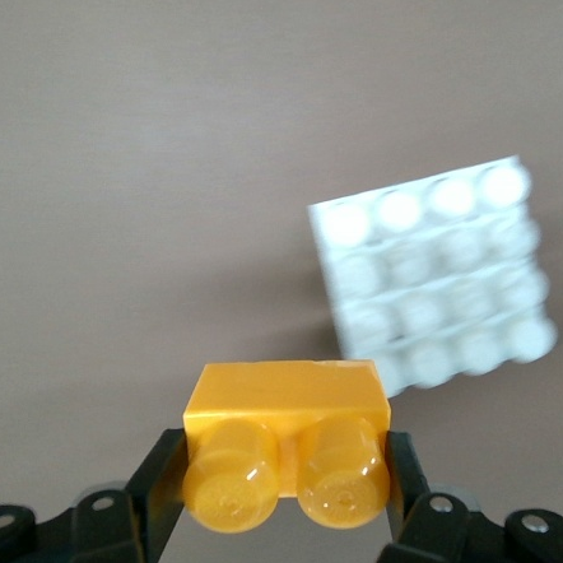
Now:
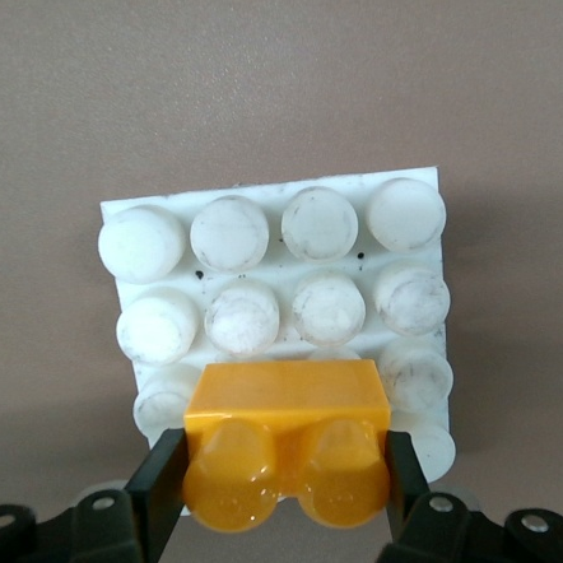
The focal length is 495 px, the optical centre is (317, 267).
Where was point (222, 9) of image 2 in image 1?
[374, 79]
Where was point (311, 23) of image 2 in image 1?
[427, 80]
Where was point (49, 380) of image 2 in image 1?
[280, 325]
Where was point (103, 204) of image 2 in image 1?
[313, 206]
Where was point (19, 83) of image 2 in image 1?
[258, 138]
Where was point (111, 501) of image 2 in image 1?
on the gripper
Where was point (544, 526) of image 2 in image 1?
on the gripper
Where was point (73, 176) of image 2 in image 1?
[291, 190]
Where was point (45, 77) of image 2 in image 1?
[272, 132]
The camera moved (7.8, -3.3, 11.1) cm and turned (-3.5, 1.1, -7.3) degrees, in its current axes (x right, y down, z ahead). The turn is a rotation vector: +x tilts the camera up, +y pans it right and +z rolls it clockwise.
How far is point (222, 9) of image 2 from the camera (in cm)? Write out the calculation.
Same point in image 1: (374, 79)
Lens distortion: small
Without the rotation = (374, 79) rotated by (3.5, -1.1, 7.3) degrees = (392, 53)
Disparity in x = 392 - 222 = 170 px
Pixels from centre = 392 - 317 = 75 px
Depth = (focal length * move right - pixels from centre * move ahead) / disparity = (495 * 7.8 - 75 * 11.1) / 170 = (3861 - 832.5) / 170 = 3028.5 / 170 = 17.8 cm
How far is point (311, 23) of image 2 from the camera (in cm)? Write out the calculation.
Same point in image 1: (427, 80)
Lens distortion: small
Without the rotation = (427, 80) rotated by (3.5, -1.1, 7.3) degrees = (445, 61)
Disparity in x = 445 - 311 = 134 px
Pixels from centre = 445 - 317 = 128 px
Depth = (focal length * move right - pixels from centre * move ahead) / disparity = (495 * 7.8 - 128 * 11.1) / 134 = (3861 - 1420.8) / 134 = 2440.2 / 134 = 18.2 cm
